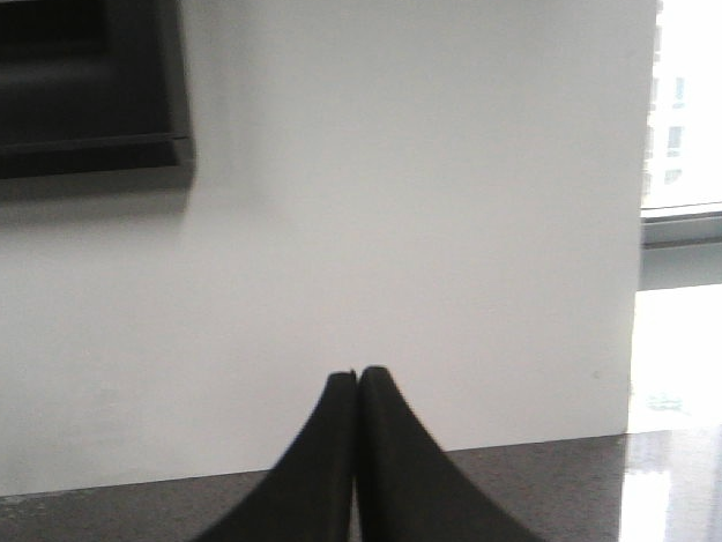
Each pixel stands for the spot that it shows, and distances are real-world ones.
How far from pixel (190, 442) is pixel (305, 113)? It's about 0.329 m.
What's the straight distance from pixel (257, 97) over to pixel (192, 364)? 0.249 m or so.
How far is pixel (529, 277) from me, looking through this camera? I'd say 0.525 m.
